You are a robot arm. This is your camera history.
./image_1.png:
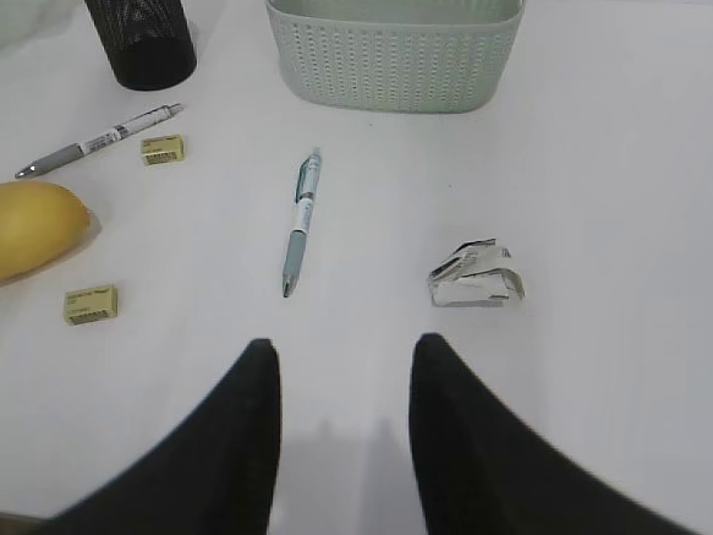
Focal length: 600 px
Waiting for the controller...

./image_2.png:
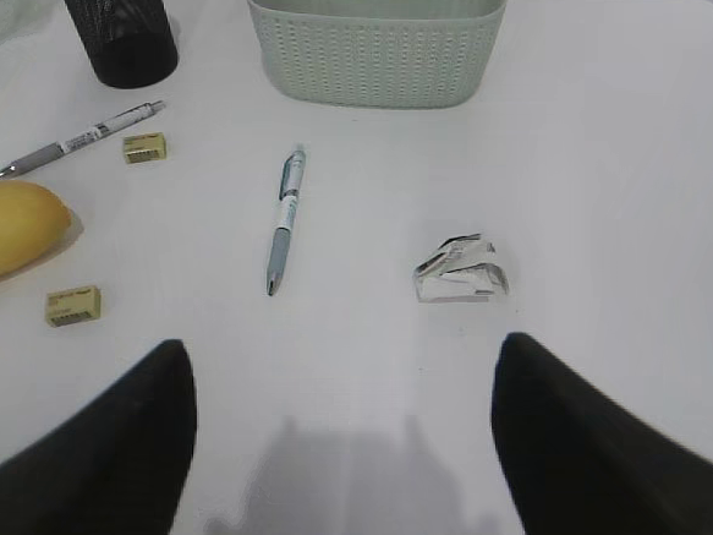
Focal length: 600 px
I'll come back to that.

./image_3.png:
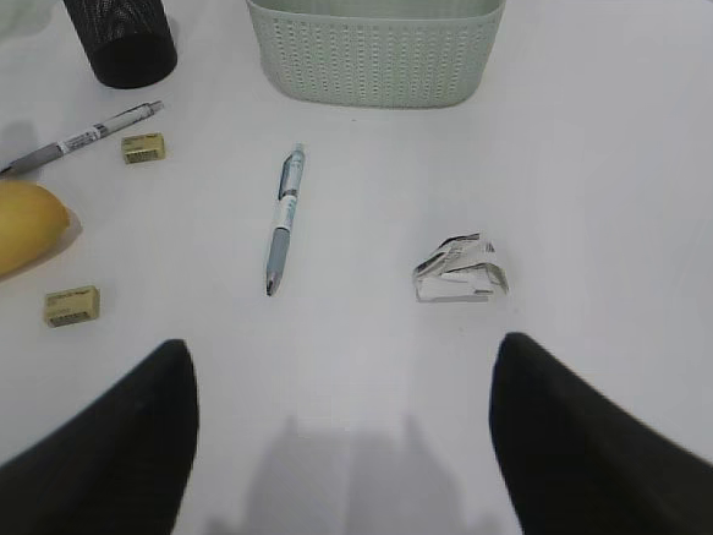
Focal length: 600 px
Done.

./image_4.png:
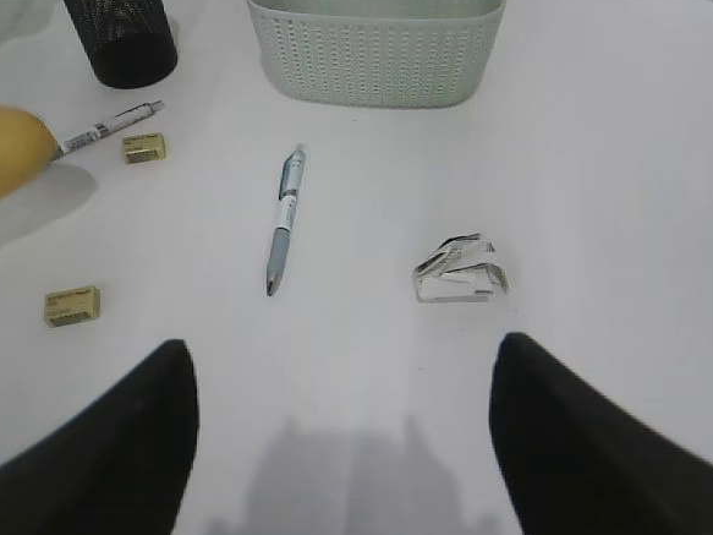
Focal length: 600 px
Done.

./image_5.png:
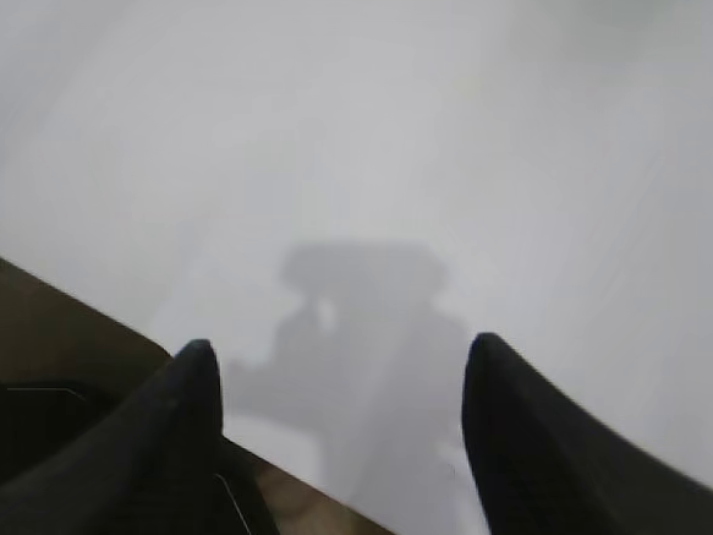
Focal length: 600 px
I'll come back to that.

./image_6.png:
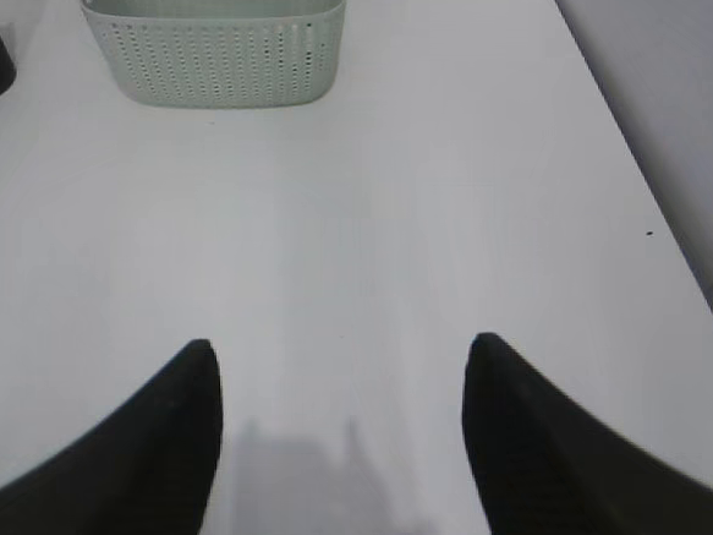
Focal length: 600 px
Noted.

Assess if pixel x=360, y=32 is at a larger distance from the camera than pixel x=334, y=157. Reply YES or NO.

YES

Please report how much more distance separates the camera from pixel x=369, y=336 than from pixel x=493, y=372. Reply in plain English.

About 11.0 inches further away.

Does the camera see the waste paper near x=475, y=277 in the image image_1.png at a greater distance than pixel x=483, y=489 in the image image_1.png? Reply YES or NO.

YES

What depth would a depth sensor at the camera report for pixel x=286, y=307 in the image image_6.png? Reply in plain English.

Roughly 15.4 inches.

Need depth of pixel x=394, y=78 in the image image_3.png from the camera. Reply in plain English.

Estimated at 19.2 inches.

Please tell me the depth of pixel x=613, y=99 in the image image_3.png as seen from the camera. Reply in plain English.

Roughly 20.2 inches.

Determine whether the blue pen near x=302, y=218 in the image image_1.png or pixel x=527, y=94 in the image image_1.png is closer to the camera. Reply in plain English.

Looks like the blue pen near x=302, y=218 in the image image_1.png.

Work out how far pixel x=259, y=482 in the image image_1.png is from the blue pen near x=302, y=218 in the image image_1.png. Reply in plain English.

About 13.5 inches, straight-line.

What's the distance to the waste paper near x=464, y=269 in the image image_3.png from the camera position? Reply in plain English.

It's roughly 15.9 inches from the lens.

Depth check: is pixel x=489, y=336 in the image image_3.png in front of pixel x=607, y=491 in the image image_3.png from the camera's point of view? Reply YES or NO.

NO

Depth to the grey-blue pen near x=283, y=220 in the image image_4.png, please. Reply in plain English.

It's 16.9 inches away.

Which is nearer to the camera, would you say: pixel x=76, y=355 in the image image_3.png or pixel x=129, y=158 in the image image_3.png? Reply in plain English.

Pixel x=76, y=355 in the image image_3.png, it seems.

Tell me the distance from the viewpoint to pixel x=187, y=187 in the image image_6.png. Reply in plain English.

The camera is 17.8 inches from pixel x=187, y=187 in the image image_6.png.

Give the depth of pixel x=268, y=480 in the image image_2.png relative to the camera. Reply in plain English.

13.0 inches from the camera.

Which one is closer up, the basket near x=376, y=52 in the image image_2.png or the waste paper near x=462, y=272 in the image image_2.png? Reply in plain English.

The waste paper is in front.

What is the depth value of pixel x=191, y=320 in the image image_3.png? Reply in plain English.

Looks like 15.4 inches.

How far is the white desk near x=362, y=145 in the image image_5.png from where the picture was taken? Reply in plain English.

Roughly 14.0 inches.

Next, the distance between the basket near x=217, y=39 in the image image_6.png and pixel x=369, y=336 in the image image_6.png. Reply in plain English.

About 9.9 inches, straight-line.

